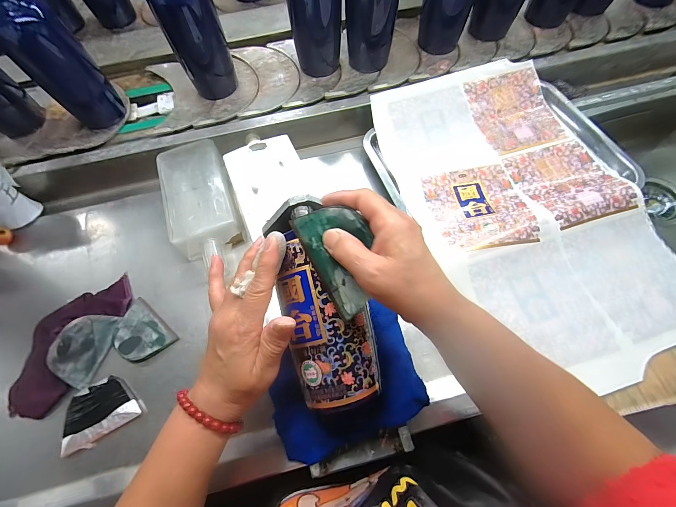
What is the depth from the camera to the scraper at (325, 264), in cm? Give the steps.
Opposite edges: (299, 206), (356, 315)
Actual size parallel to the image plane ≈ 10.3 cm
Size in the image = √((356 − 299)² + (315 − 206)²) = 123 px
Focal length ≈ 300 px
Distance from the camera = focal length × actual size ÷ size in the image = 300 × 10.3 ÷ 123 = 25.1 cm
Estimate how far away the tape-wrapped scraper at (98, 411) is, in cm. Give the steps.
Opposite edges: (60, 457), (143, 403)
Actual size parallel to the image plane ≈ 11.3 cm
Size in the image = √((143 − 60)² + (457 − 403)²) = 99 px
Distance from the camera = focal length × actual size ÷ size in the image = 300 × 11.3 ÷ 99 = 34.2 cm
